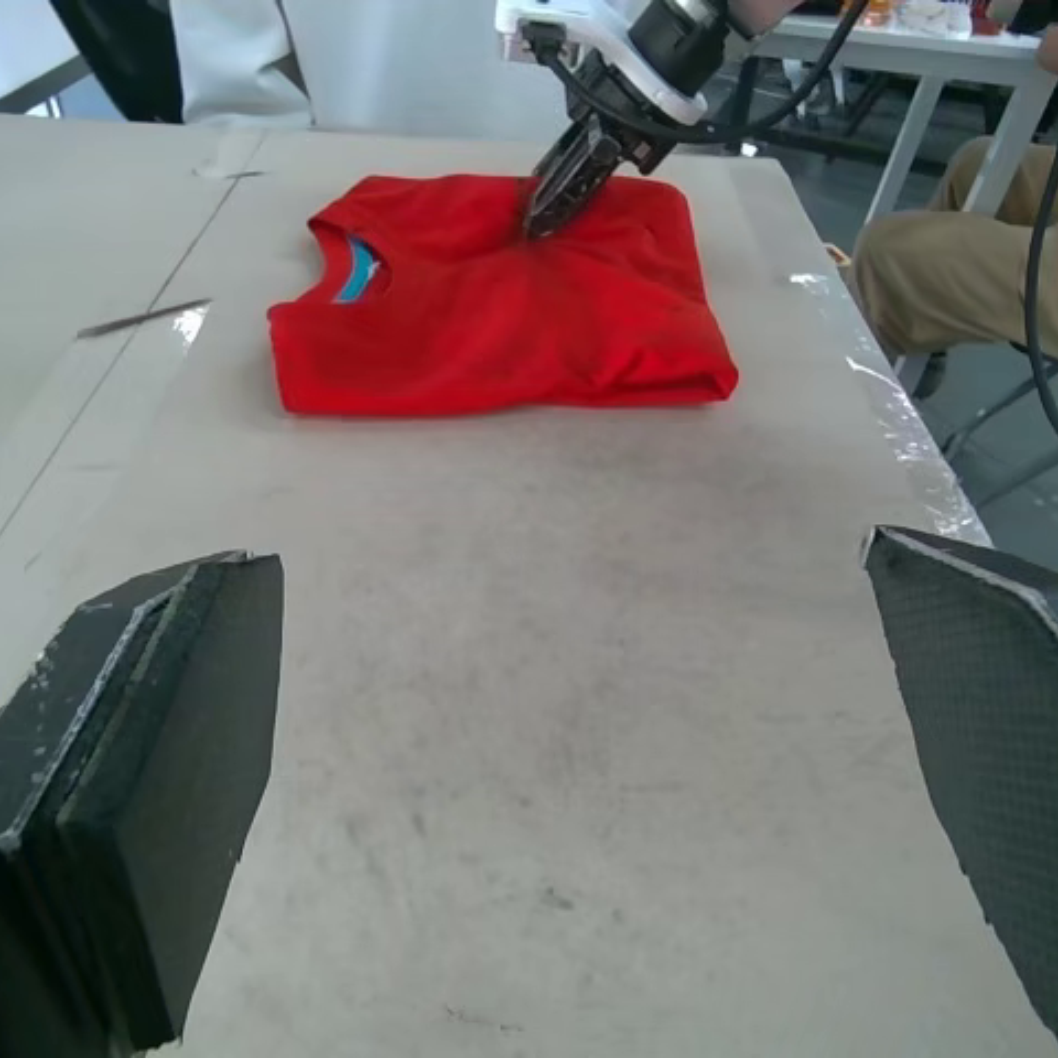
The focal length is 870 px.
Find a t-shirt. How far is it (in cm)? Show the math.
Location: (505, 298)
Edges: (289, 300), (703, 289)
Size in pixels = sqrt((703 - 289)**2 + (300 - 289)**2) = 414 px
Actual size ~ 19.8 cm
Depth = focal length * actual size / size in pixels = 870 * 19.8 / 414 = 41.6 cm
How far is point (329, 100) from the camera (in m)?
0.691
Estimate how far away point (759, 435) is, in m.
0.353
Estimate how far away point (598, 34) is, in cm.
35.5
